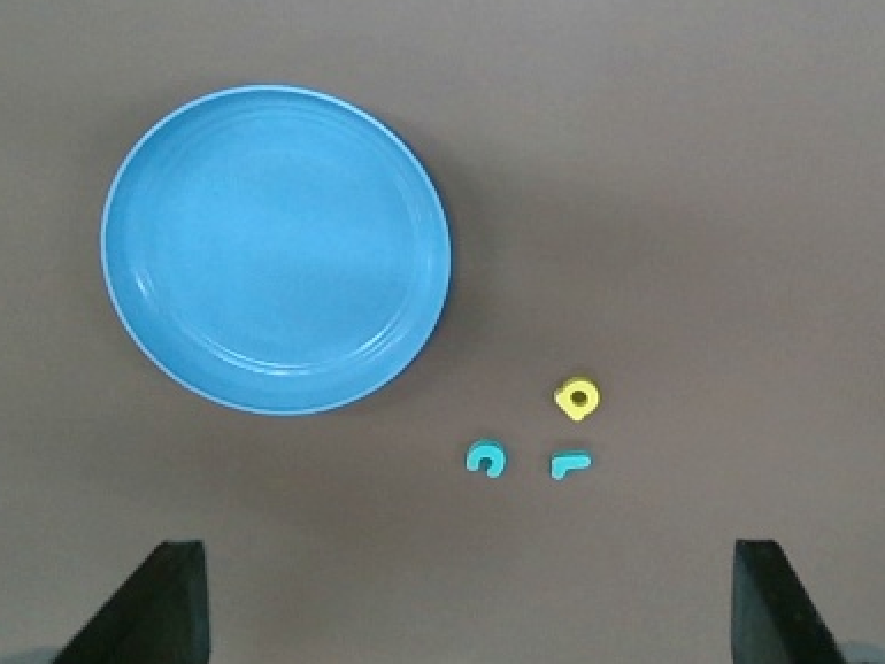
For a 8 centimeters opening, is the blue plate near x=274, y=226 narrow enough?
no
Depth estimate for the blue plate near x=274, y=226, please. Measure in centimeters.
52.8
